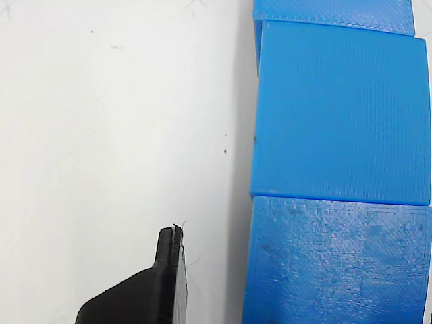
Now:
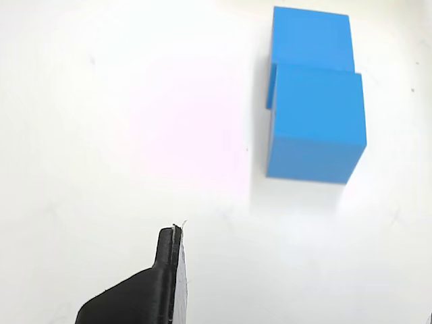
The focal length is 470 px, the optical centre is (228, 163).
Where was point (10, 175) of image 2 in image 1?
out of view
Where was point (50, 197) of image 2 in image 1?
out of view
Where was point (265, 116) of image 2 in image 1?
[256, 81]
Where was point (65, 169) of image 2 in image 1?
out of view
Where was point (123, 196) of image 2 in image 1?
[35, 233]
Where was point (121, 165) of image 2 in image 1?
[29, 180]
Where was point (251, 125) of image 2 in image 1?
[231, 99]
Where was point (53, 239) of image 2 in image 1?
out of view
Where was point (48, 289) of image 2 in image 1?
out of view
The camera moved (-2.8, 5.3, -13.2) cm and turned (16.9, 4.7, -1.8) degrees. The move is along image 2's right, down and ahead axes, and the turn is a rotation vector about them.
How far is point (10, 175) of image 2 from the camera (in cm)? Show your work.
Same point in image 1: out of view, so can't triangulate
Estimated depth ≈ 28.6 cm
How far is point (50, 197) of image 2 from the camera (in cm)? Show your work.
Same point in image 1: out of view, so can't triangulate
Estimated depth ≈ 27.9 cm
